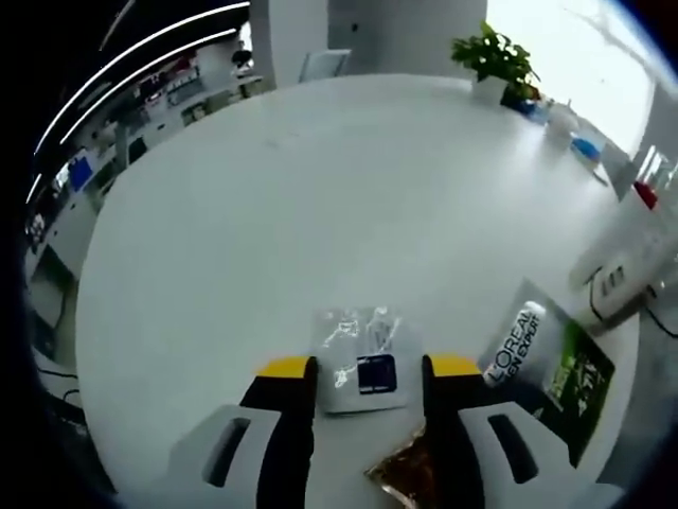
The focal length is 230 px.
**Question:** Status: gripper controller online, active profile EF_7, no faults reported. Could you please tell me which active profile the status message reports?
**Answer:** EF_7

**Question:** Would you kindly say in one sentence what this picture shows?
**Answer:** A two-fingered gripper is positioned around a small shiny packet on a white table, with other packets nearby and an indoor workspace in the background.

**Question:** Give me the range from the camera to the point at (377, 374). Use cm.
**Answer:** I'd estimate 11.9 centimetres.

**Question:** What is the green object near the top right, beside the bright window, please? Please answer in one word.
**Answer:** Plant

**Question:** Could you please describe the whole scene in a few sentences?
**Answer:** A gripper with two black fingers and yellow tips reaches over a large white table, with a clear and silvery packet bearing a dark square between its fingers. A shiny brown packet lies near the bottom and a grey, black and green L'Oréal Men Expert pouch lies to the right. Further back are a potted plant by a bright window and a dim room with long strip lights on the ceiling.

**Question:** Work out whether the spot at pixel (455, 242) or the spot at pixel (324, 429) is the more distant one.
**Answer:** The spot at pixel (455, 242).

